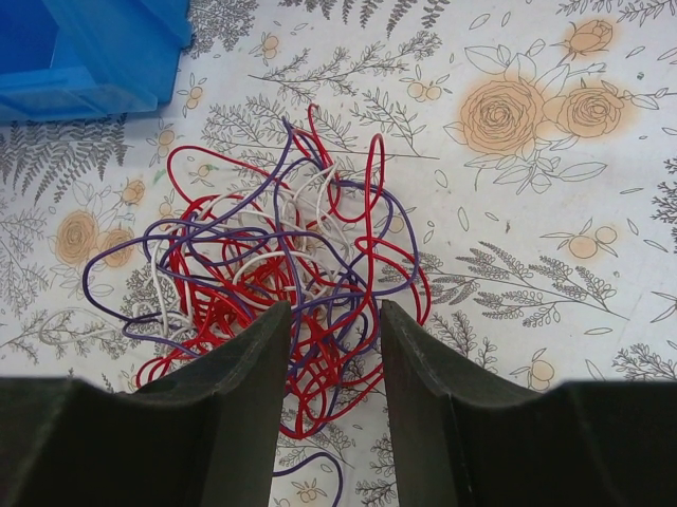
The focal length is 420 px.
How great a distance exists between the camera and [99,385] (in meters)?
0.27

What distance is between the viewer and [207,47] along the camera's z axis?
0.28 meters

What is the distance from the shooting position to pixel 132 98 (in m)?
0.25

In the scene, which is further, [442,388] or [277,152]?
[277,152]

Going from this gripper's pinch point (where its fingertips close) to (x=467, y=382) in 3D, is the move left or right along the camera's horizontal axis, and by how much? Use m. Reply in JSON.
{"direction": "right", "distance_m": 0.025}

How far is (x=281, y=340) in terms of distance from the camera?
124 millimetres

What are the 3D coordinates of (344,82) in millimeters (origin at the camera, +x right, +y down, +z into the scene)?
(3, -104, 245)

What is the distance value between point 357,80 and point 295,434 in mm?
198

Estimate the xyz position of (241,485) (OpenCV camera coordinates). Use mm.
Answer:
(-18, 43, 77)

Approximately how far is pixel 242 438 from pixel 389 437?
0.476 feet

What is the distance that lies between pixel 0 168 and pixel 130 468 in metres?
0.40

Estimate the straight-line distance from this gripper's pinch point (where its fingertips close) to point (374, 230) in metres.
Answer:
0.09

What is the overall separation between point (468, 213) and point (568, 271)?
5.4 centimetres

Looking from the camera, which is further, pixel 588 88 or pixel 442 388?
pixel 588 88

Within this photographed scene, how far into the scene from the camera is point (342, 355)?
0.22 meters

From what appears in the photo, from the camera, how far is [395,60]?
23.7 cm

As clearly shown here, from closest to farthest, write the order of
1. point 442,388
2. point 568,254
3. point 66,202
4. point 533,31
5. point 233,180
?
1. point 442,388
2. point 568,254
3. point 533,31
4. point 233,180
5. point 66,202

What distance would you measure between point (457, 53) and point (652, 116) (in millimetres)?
99

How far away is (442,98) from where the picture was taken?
0.735ft

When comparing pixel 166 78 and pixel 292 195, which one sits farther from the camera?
pixel 166 78

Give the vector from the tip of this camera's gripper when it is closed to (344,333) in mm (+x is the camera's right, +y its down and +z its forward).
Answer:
(4, 20, 67)

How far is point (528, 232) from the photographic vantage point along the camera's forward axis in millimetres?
199

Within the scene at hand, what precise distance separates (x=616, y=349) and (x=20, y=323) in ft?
1.23

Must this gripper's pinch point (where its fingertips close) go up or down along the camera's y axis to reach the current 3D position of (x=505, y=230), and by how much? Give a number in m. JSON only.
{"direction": "up", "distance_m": 0.033}

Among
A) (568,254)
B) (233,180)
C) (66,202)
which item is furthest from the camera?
(66,202)

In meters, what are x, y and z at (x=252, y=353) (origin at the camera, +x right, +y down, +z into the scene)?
(-0.020, 0.022, 0.096)

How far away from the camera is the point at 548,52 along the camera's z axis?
8.26 inches
